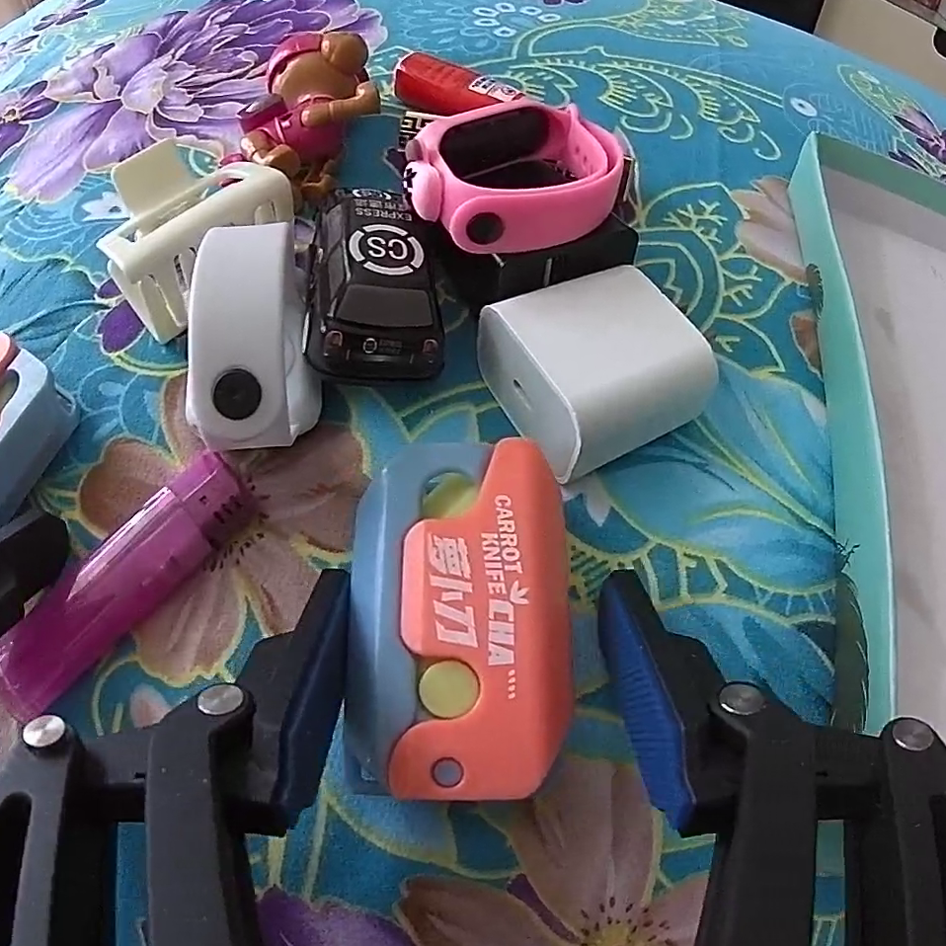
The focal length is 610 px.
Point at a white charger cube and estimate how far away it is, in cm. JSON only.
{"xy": [595, 364], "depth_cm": 12.5}
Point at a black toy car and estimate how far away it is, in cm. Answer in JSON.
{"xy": [376, 304], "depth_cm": 12.8}
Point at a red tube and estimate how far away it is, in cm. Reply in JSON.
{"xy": [451, 88], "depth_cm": 20.1}
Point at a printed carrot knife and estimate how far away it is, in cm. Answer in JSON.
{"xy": [460, 630], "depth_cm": 9.8}
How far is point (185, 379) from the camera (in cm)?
14.7
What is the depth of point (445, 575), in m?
0.103
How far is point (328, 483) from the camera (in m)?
0.137
